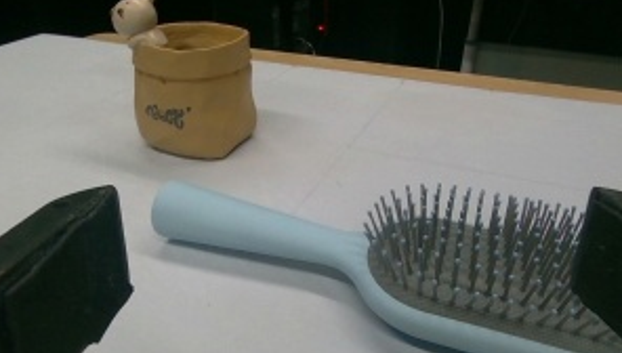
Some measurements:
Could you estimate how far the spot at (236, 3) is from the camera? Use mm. Approximately 1592 mm.
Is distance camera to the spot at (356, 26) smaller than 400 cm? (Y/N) Y.
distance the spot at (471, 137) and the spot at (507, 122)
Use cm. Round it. roughly 4 cm
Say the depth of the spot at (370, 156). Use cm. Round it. 31 cm, roughly.
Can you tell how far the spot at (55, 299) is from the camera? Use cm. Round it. Close to 6 cm.
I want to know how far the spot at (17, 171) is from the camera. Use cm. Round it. That's 31 cm.
